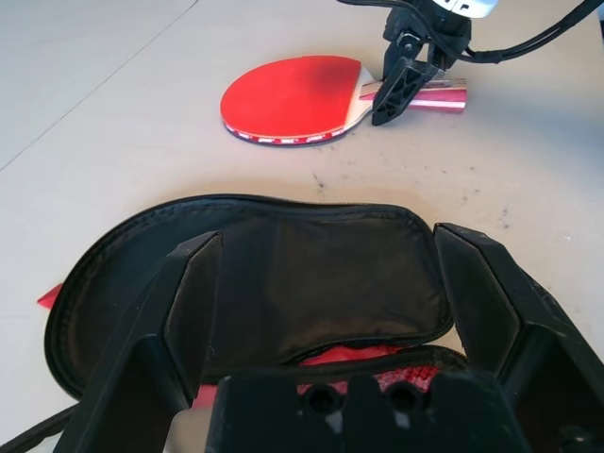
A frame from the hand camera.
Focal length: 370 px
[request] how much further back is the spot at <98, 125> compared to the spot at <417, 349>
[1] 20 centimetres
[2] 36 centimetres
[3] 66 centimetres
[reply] 1
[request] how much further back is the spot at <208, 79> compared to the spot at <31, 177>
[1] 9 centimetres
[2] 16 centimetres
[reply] 1
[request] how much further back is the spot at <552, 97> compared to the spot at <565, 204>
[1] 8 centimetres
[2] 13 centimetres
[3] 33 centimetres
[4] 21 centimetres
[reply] 1
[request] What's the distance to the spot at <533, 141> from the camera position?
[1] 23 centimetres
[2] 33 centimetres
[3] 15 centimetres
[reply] 2
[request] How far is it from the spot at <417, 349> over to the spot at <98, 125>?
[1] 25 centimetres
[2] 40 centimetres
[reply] 2
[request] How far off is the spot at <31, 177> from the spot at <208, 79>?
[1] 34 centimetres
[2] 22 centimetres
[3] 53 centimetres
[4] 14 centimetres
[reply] 2
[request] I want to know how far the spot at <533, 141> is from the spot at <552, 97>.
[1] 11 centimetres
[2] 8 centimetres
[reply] 2
